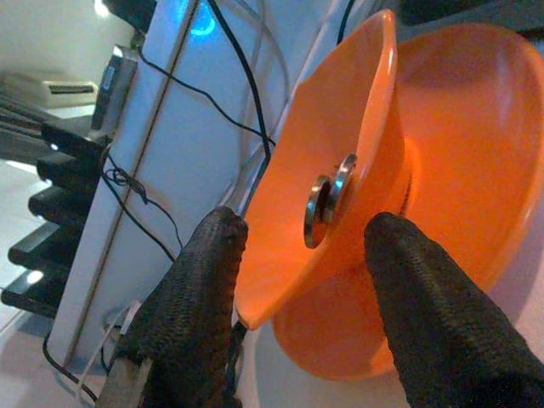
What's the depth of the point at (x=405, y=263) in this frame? 7.5 cm
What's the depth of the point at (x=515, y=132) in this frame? 13.3 cm
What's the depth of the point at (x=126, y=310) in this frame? 57.5 cm
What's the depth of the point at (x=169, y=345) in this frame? 5.8 cm
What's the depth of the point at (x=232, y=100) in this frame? 46.6 cm
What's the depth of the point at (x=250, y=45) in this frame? 44.4 cm
